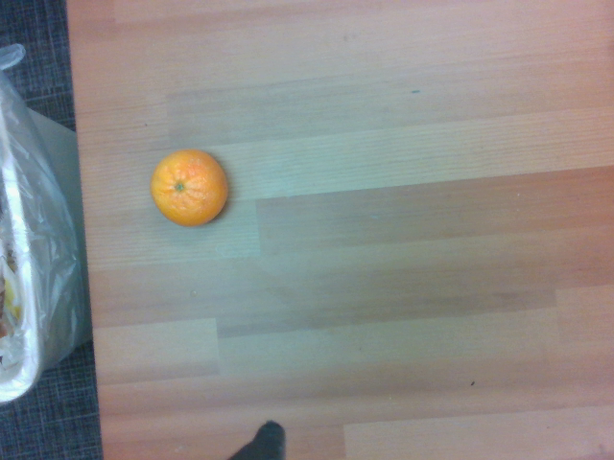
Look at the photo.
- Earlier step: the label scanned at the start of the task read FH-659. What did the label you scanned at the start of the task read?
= The label read FH-659.
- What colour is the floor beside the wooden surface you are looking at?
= The floor is dark bluish grey.
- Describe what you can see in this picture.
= I see an orange citrus fruit on a wooden surface, with a bin lined with a clear plastic bag at the left and a dark object poking in at the bottom edge.
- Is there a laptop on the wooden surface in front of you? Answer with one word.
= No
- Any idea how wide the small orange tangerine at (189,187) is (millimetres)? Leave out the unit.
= 55
